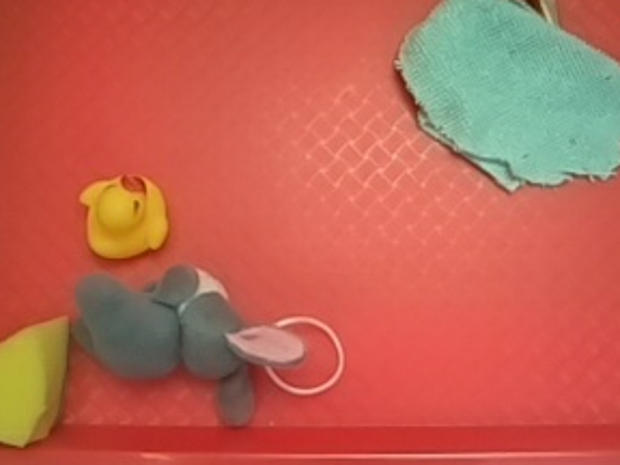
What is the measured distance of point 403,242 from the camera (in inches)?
11.08

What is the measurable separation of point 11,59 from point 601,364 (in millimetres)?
270

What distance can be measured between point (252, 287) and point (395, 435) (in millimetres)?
80

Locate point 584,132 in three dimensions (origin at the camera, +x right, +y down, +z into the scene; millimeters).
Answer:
(110, -41, 280)

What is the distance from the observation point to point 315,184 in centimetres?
28.6

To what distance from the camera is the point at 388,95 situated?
11.37 inches

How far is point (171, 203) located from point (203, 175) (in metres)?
0.02

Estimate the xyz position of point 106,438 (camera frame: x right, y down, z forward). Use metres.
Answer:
(-0.079, 0.079, 0.272)

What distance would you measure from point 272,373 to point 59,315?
0.292 ft

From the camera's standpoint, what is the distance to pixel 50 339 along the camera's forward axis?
0.27 meters

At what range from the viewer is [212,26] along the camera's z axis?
0.973 ft

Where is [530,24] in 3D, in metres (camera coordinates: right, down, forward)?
(0.088, -0.083, 0.281)

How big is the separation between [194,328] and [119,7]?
5.56 inches

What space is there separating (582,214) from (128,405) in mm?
196

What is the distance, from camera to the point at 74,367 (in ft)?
0.93

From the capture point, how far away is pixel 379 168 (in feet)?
0.94

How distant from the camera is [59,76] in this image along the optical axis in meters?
0.30

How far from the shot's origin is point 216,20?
0.30 metres
